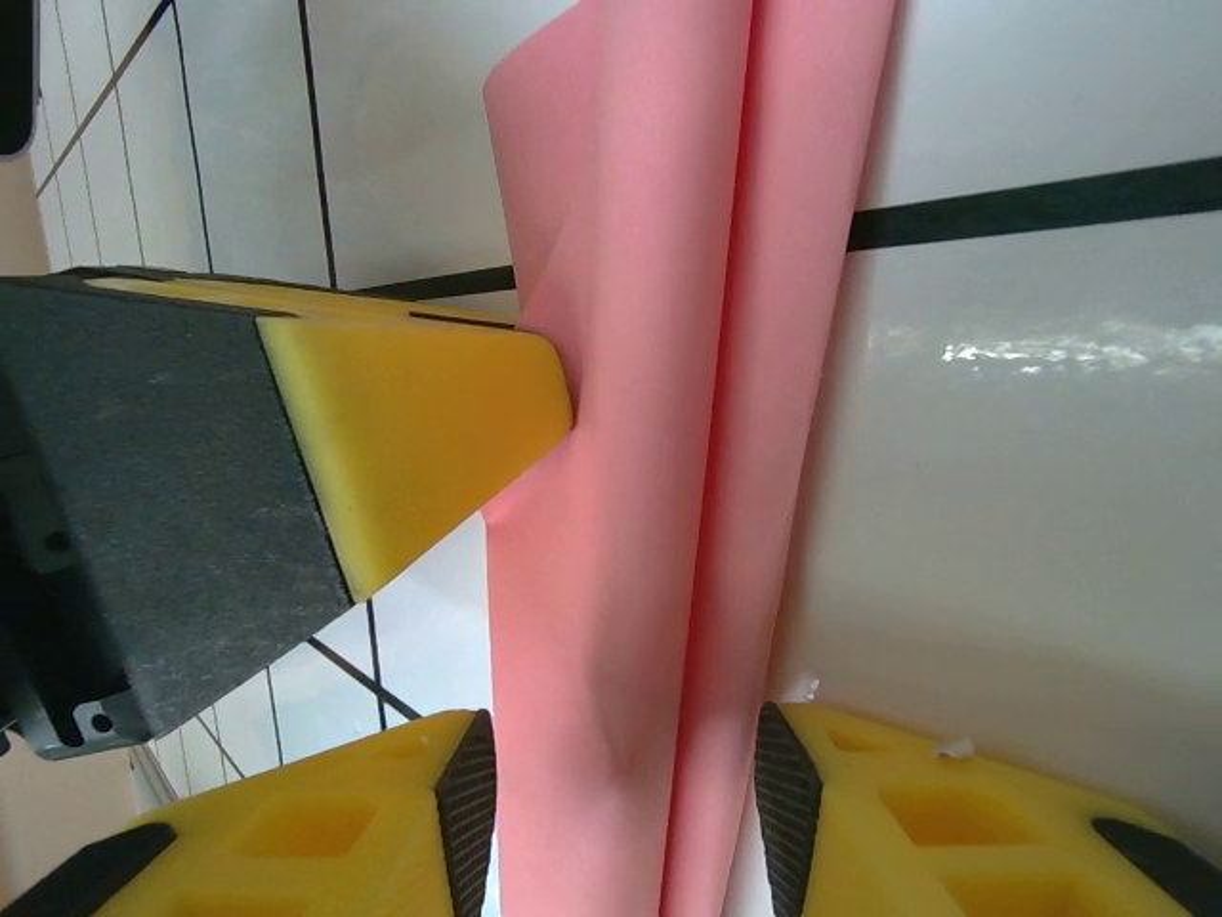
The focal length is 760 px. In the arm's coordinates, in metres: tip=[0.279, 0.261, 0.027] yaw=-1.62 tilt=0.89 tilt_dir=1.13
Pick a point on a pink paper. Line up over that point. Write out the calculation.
Pink paper: pixel (617, 106)
Going straight down, the gripper lands at: (663, 727)
Offset right in the image ≈ -0.003 m
Offset up in the image ≈ 0.075 m
Image right, in the arm's axes = (cos(yaw), sin(yaw)) = (cos(-1.62), sin(-1.62)) = (-0.049, -0.999)
Image up, in the arm's axes = (-sin(yaw), cos(yaw)) = (0.999, -0.049)
Move = offset right × image right + offset up × image up = -0.003 × (-0.049, -0.999) + 0.075 × (0.999, -0.049) = (0.075, -0.001) m
Target = tip + move = (0.279, 0.261) + (0.075, -0.001) = (0.354, 0.260) m
Distance to move = √(0.075² + (-0.001)²) = 0.075 m
Lined up before the move (within 0.02 m)? 0.075 ≥ 0.02, so no
